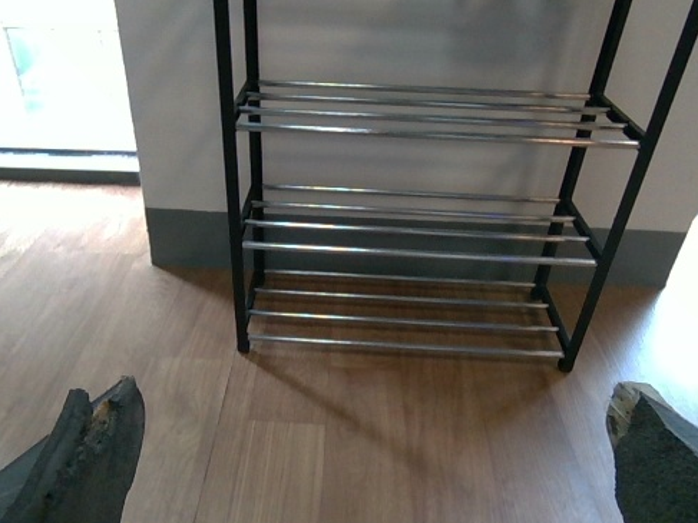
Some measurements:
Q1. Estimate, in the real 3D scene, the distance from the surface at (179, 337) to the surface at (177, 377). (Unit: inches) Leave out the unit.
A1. 4

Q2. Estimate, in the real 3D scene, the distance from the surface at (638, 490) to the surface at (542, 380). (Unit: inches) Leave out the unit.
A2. 32

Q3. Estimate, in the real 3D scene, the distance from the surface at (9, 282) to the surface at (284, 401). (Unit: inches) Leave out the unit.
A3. 22

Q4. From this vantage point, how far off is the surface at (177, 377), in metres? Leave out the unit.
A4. 0.82

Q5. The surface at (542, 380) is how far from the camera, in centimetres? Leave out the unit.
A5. 85

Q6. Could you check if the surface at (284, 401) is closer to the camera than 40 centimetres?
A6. No.

